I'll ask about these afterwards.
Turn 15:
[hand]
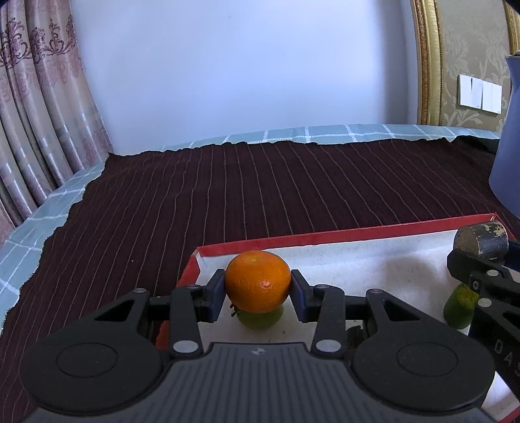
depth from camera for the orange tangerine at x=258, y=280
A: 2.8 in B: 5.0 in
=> B
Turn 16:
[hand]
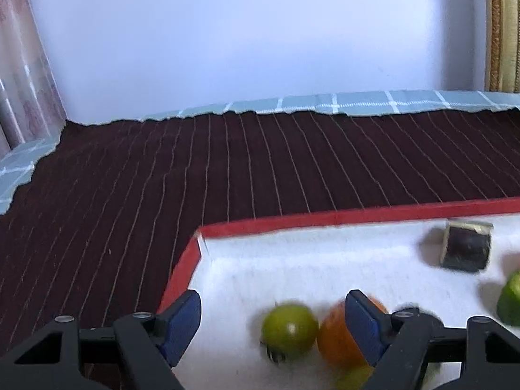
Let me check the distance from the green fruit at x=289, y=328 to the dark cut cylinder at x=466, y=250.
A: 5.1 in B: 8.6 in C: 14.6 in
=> A
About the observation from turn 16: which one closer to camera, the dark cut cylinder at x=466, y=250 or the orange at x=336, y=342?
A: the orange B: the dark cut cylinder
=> A
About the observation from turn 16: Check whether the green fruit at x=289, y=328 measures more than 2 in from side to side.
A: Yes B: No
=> B
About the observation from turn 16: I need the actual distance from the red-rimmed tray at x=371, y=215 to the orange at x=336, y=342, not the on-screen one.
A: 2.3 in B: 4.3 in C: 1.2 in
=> B
